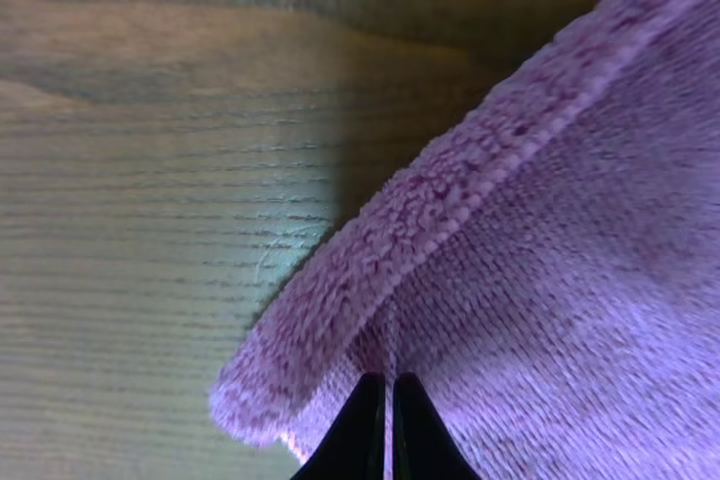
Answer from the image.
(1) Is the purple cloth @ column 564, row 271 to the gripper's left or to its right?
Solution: right
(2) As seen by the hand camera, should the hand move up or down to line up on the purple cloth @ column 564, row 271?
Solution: up
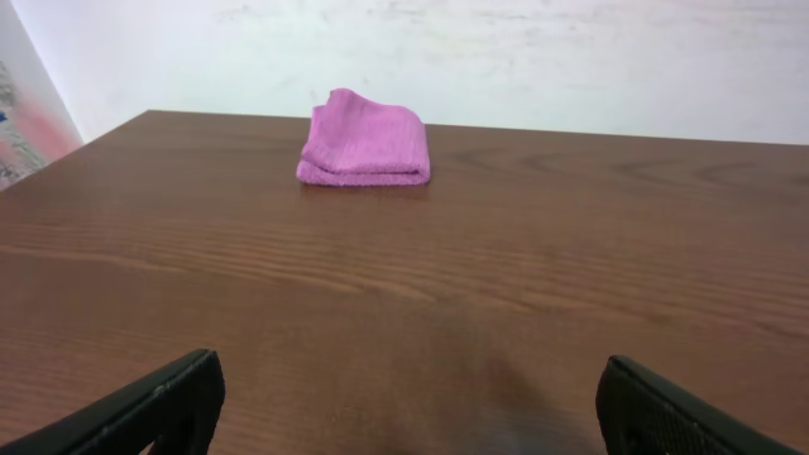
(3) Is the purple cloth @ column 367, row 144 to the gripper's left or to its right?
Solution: left
